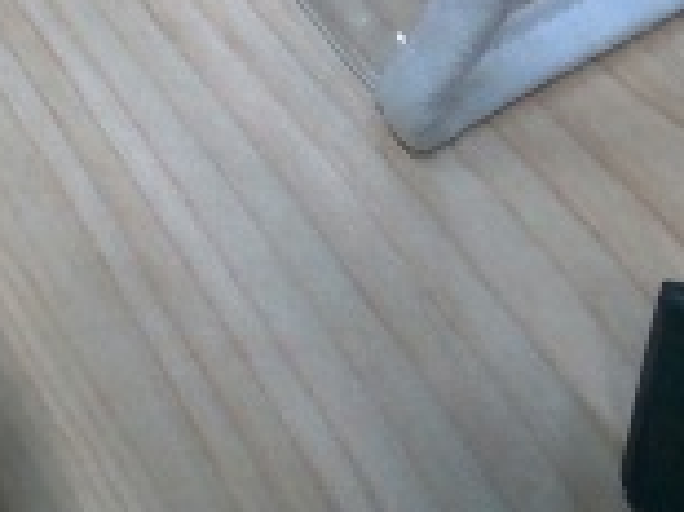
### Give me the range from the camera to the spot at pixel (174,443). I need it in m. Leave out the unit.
0.104

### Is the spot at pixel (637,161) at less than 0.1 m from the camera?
no

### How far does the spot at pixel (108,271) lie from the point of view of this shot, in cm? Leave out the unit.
11.4

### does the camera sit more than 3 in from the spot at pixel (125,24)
yes

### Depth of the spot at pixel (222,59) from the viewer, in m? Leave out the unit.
0.133

